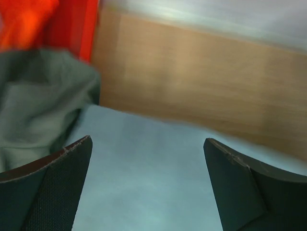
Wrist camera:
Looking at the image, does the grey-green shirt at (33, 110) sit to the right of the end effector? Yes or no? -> no
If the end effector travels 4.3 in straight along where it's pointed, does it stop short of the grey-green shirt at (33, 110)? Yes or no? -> no
